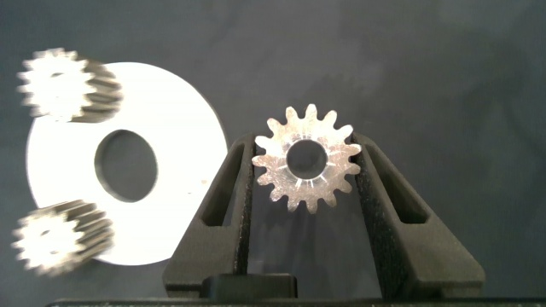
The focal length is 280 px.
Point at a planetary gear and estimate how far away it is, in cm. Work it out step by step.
Position in the image: (71, 89)
Edge pixels: (69, 52), (69, 120)
Apparent size = 120 - 52 = 68 px
Real size ~ 4.0 cm
Distance from the camera = focal length * real size / apparent size = 280 * 4.0 / 68 = 16.5 cm
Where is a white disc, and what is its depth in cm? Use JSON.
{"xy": [165, 113], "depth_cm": 18.1}
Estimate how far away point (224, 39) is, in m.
0.181
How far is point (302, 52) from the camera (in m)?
0.178
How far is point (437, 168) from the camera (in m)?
0.177
